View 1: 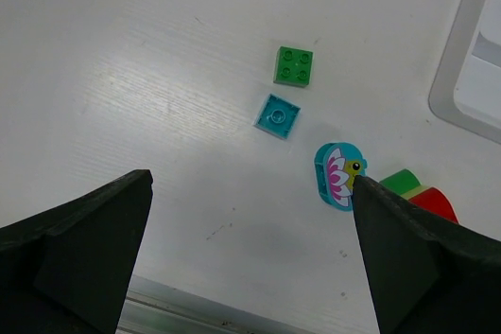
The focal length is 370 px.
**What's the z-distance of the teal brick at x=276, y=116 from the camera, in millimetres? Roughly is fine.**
348 millimeters

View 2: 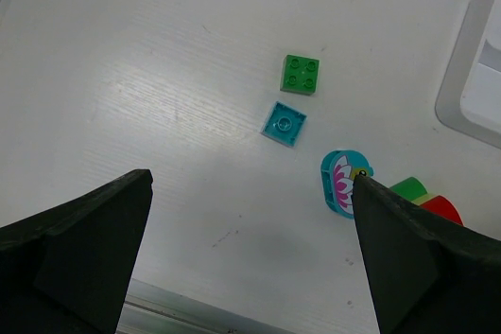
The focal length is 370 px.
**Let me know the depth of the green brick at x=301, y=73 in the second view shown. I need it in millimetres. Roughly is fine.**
348 millimeters

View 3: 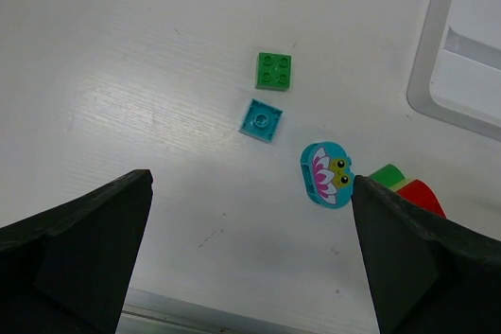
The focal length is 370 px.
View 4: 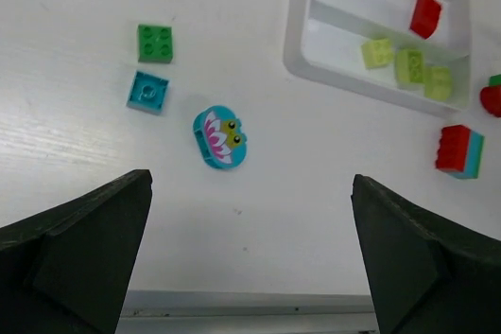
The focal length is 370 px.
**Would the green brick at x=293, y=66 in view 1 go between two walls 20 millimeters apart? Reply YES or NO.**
NO

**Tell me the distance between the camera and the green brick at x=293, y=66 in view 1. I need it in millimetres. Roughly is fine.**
346 millimeters

